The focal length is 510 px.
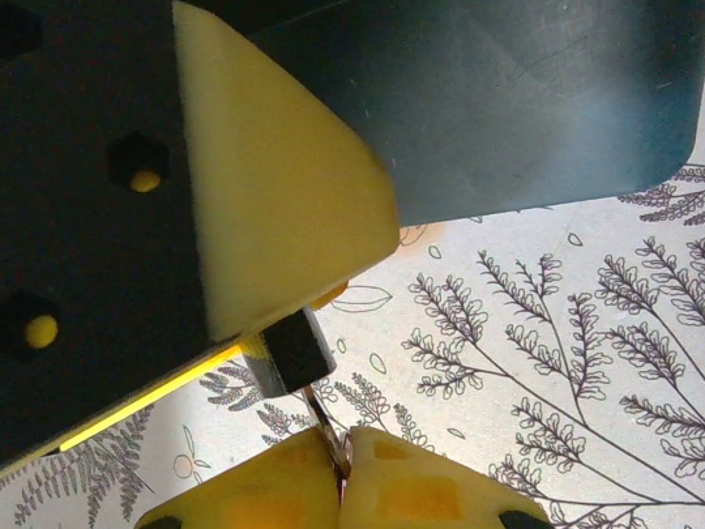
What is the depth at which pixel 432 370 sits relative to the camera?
0.146 metres

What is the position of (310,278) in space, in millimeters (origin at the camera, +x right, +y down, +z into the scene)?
(-5, 2, 57)

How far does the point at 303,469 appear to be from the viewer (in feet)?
0.247

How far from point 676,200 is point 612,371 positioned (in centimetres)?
4.5

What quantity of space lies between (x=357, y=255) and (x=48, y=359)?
39mm

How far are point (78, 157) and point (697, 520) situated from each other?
0.140m

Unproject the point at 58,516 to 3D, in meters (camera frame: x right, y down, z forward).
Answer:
(-0.117, 0.100, 0.196)

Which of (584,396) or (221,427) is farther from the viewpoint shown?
(221,427)

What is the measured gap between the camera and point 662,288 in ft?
0.414

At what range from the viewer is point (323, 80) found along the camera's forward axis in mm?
79

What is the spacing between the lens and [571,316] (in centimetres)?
13.3

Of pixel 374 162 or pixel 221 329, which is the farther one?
pixel 374 162

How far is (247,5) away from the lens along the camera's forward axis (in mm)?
70

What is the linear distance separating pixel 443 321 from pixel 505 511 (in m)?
0.084

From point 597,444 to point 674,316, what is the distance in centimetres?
3.6

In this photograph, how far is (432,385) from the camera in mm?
145

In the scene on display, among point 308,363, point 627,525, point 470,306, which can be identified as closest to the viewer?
point 308,363

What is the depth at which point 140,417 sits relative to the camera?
0.188 metres

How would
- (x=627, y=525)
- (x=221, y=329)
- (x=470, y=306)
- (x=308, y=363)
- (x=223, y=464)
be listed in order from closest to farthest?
(x=221, y=329), (x=308, y=363), (x=627, y=525), (x=470, y=306), (x=223, y=464)

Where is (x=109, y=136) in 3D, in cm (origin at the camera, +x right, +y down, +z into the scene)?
(-2.2, -1.1, 4.4)

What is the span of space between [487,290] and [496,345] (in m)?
0.015

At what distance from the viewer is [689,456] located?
0.118m

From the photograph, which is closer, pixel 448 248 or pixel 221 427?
pixel 448 248
